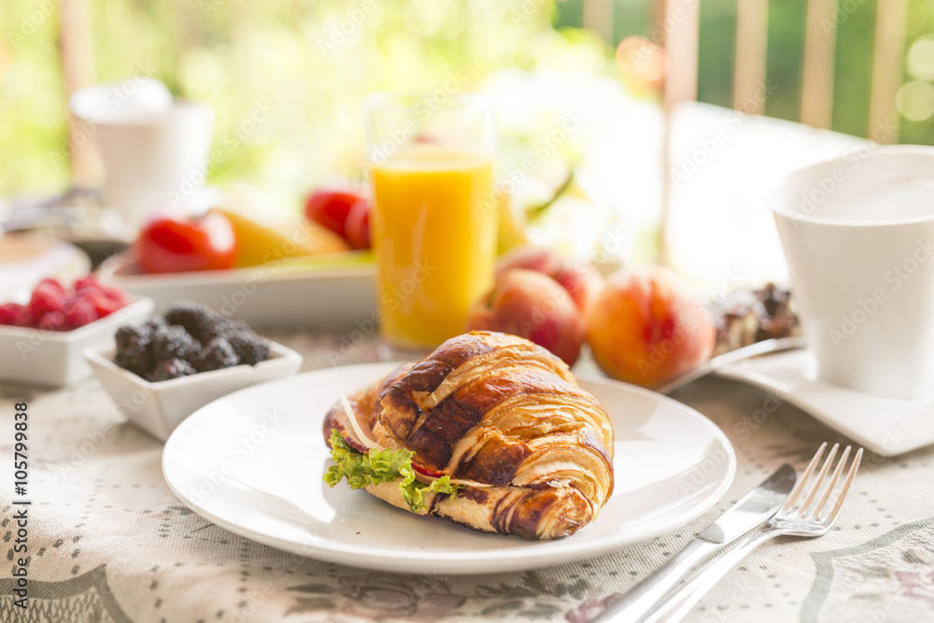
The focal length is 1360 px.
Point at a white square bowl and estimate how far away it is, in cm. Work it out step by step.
Pixel: (183, 389)
Endpoints: (110, 396), (301, 366)
Span in the image = sqrt((301 - 110)**2 + (396 - 366)**2) = 193 px
Physical span ~ 9.4 cm
Depth = focal length * physical span / span in the image = 1360 * 9.4 / 193 = 66.2 cm
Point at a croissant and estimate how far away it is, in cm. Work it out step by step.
Pixel: (481, 438)
Endpoints: (327, 416), (610, 458)
Span in the image = sqrt((610 - 327)**2 + (458 - 416)**2) = 286 px
Physical span ~ 11.6 cm
Depth = focal length * physical span / span in the image = 1360 * 11.6 / 286 = 55.2 cm
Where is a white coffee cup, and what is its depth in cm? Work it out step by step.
Pixel: (145, 143)
Endpoints: (106, 83), (184, 201)
Span in the image = sqrt((184 - 106)**2 + (201 - 83)**2) = 141 px
Physical span ~ 10.4 cm
Depth = focal length * physical span / span in the image = 1360 * 10.4 / 141 = 100.3 cm
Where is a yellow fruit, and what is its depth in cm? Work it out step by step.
Pixel: (278, 238)
Endpoints: (234, 234), (349, 247)
Span in the image = sqrt((349 - 234)**2 + (247 - 234)**2) = 116 px
Physical span ~ 7.8 cm
Depth = focal length * physical span / span in the image = 1360 * 7.8 / 116 = 91.4 cm
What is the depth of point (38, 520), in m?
0.575
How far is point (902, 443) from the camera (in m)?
0.618
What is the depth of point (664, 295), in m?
0.701
